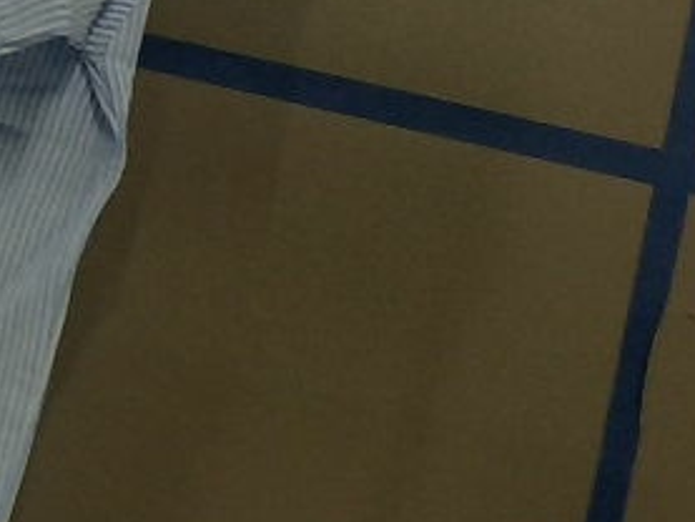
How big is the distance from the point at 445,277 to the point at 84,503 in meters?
0.11

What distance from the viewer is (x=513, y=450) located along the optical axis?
0.32m

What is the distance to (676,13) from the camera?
329 millimetres

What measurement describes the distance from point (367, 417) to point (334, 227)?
0.05 meters

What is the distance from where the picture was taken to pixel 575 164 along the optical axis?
1.069 feet

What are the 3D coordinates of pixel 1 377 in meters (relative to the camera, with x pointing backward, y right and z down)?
(-0.303, -0.091, 0.031)

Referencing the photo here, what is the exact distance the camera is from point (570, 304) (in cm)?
32.6

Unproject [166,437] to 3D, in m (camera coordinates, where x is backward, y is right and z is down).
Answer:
(-0.312, -0.048, 0.047)

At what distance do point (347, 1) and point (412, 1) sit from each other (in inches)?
0.72

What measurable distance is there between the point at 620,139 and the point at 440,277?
63mm

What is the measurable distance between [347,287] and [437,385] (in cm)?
3.6

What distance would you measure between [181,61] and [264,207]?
0.05 metres

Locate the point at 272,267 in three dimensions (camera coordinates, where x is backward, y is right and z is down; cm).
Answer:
(-31.5, -2.0, 0.2)

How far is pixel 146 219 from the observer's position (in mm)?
310

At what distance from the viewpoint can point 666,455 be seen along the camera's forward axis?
32.9 cm

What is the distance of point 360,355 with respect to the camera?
31.8cm

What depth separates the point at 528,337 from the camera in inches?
12.77

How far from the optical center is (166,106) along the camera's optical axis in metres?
0.31
